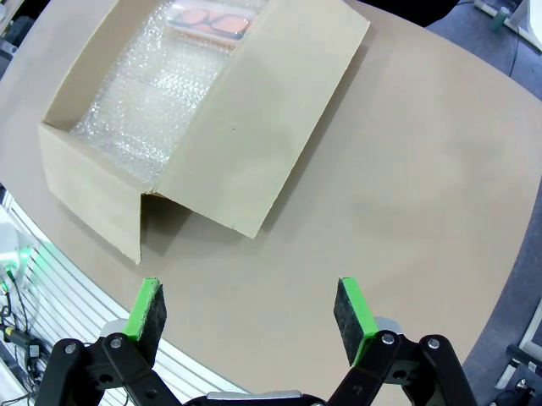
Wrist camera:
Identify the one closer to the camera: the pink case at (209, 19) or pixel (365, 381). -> pixel (365, 381)
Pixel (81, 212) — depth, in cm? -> 39.3 centimetres
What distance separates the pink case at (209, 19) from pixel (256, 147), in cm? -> 24.7 centimetres
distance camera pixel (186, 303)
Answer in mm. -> 400 millimetres
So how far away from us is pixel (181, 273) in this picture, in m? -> 0.404 metres
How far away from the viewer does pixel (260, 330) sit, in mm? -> 379 millimetres
